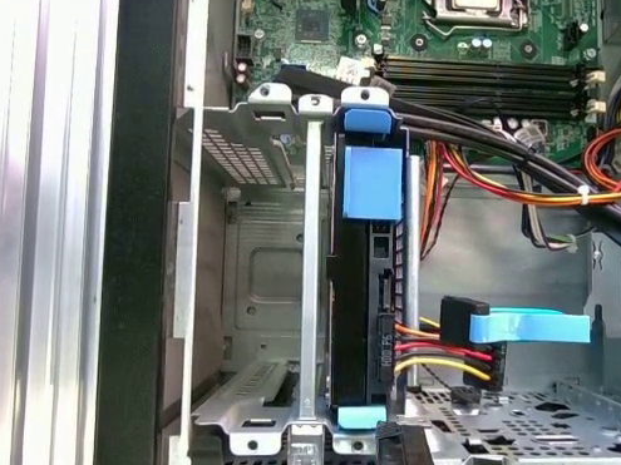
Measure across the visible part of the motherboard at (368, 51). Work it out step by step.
True span ≈ 24.4 cm
Edge pixels: (235, 51), (597, 51)
Apparent span = 597 - 235 = 362 px
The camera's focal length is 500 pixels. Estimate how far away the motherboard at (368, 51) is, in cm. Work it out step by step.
Distance = focal length * true span / apparent span = 500 * 24.4 / 362 = 33.7 cm
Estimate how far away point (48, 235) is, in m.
0.321
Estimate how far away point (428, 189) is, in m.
0.268
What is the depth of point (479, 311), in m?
0.138
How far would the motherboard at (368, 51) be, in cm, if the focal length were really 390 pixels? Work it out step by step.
Distance = focal length * true span / apparent span = 390 * 24.4 / 362 = 26.3 cm
